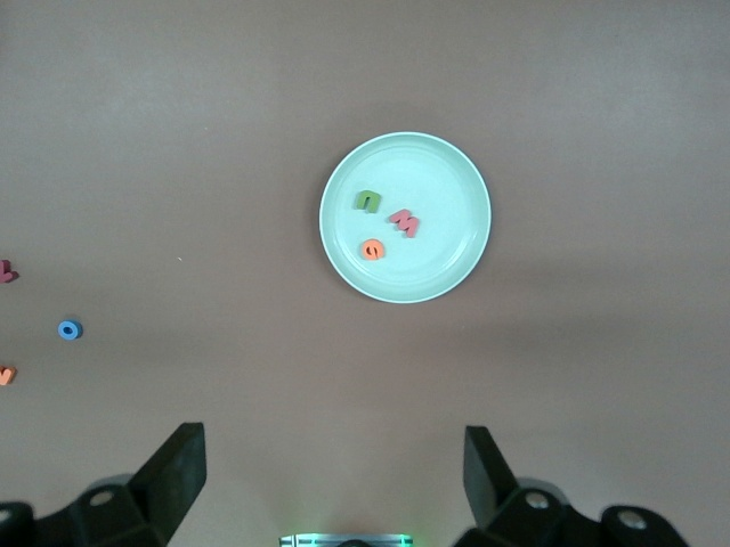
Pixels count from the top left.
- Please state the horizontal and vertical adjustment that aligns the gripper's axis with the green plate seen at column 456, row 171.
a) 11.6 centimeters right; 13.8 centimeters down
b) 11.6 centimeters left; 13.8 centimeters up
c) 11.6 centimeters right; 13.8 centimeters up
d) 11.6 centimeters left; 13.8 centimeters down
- c
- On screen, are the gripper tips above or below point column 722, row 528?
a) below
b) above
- b
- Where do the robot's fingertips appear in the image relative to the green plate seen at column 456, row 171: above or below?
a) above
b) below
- b
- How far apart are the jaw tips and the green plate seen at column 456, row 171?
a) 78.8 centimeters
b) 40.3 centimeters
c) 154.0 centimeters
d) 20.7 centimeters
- b
